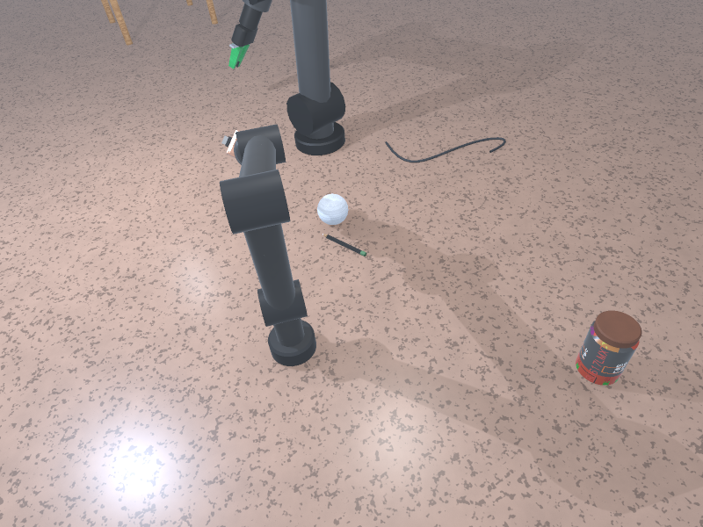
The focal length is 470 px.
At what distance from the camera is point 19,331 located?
0.875 m

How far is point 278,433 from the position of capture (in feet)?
2.282

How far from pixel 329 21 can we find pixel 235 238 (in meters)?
1.422

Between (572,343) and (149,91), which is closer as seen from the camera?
(572,343)

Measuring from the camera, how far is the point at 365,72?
1621 mm

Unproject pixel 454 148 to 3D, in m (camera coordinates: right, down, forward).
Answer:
(0.265, -0.294, 1.218)

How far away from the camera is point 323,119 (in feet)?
3.914

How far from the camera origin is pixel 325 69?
3.698 ft

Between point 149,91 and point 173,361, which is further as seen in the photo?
point 149,91

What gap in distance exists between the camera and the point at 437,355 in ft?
2.542

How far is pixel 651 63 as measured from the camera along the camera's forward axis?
1516 mm

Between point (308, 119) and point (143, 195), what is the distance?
450mm

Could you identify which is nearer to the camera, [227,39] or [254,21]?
[254,21]

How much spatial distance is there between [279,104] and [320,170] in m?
0.416

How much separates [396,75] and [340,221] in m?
0.808

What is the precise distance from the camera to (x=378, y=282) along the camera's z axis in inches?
35.53

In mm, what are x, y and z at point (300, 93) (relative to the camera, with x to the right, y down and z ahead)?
(-125, -420, 1173)
